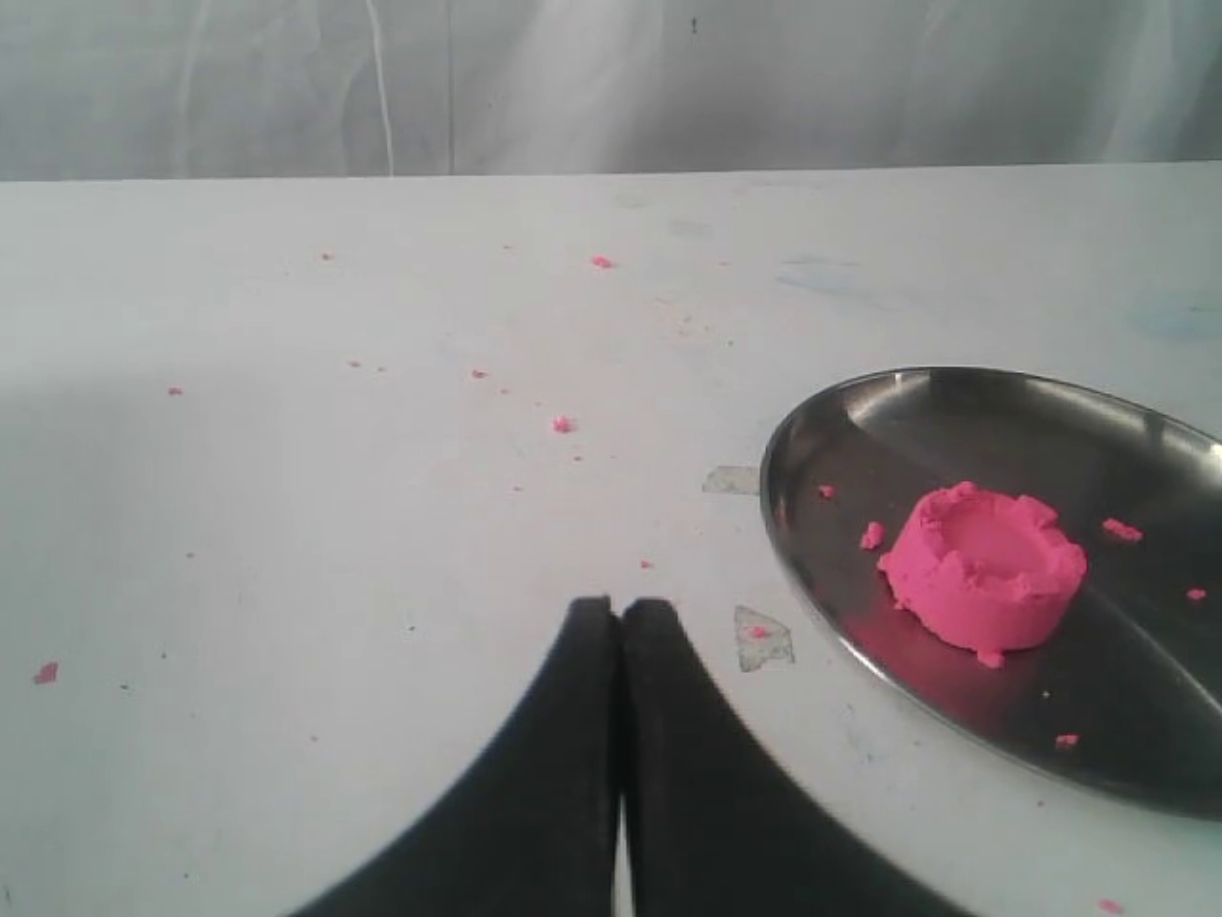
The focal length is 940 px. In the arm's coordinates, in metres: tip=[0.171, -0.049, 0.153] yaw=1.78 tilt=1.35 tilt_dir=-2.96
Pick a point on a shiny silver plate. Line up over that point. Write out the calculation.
Shiny silver plate: at (1127, 679)
Going straight down, the gripper lands: below the picture
Error right in the picture ≈ 0.206 m
Error up in the picture ≈ 0.152 m
Picture right, in the arm's axes = (cos(yaw), sin(yaw)) = (cos(1.78), sin(1.78)) = (-0.208, 0.978)
Picture up, in the arm's axes = (-sin(yaw), cos(yaw)) = (-0.978, -0.208)
Move = error right × picture right + error up × picture up = 0.206 × (-0.208, 0.978) + 0.152 × (-0.978, -0.208) = (-0.192, 0.170) m
Goal = tip + move = (0.171, -0.049) + (-0.192, 0.170) = (-0.021, 0.121) m
Distance to move = √((-0.192)² + 0.170²) = 0.256 m
Lined up already (within 0.02 m)? 0.256 ≥ 0.02, so no
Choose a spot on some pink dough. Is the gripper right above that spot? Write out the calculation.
Pink dough: at (982, 564)
Going straight down, the gripper lands: below the picture
Error right in the picture ≈ 0.152 m
Error up in the picture ≈ 0.177 m
Picture right, in the arm's axes = (cos(yaw), sin(yaw)) = (cos(1.78), sin(1.78)) = (-0.208, 0.978)
Picture up, in the arm's axes = (-sin(yaw), cos(yaw)) = (-0.978, -0.208)
Move = error right × picture right + error up × picture up = 0.152 × (-0.208, 0.978) + 0.177 × (-0.978, -0.208) = (-0.205, 0.112) m
Goal = tip + move = (0.171, -0.049) + (-0.205, 0.112) = (-0.034, 0.063) m
Distance to move = √((-0.205)² + 0.112²) = 0.234 m
Lined up (within 0.02 m)? 0.234 ≥ 0.02, so no
